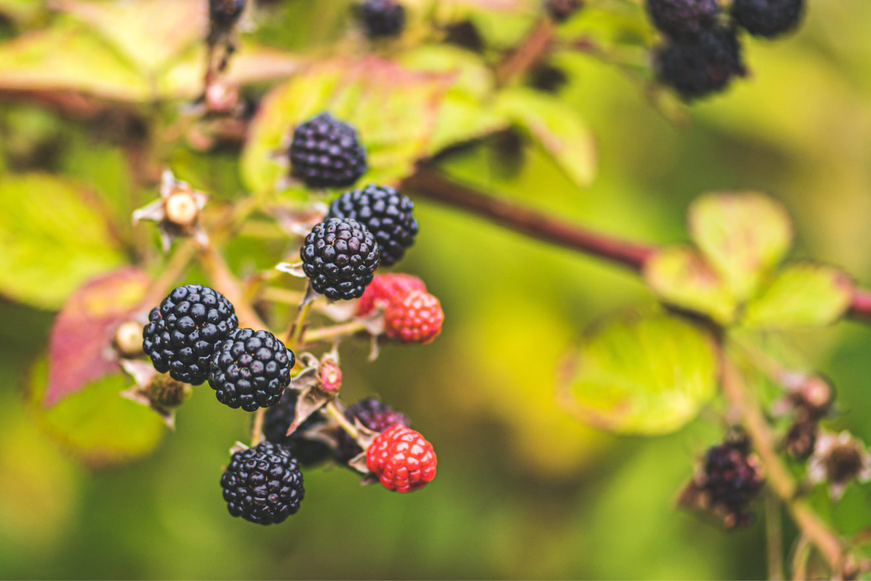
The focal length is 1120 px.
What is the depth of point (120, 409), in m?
0.309
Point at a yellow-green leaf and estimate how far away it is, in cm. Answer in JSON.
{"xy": [643, 374], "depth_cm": 29.7}
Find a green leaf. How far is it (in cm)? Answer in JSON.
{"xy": [354, 102], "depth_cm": 27.7}
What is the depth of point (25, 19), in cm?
31.9
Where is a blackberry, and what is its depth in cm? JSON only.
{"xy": [187, 332], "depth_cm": 20.7}
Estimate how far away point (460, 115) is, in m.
0.286
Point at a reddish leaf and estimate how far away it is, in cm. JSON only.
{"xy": [90, 331], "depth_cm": 25.1}
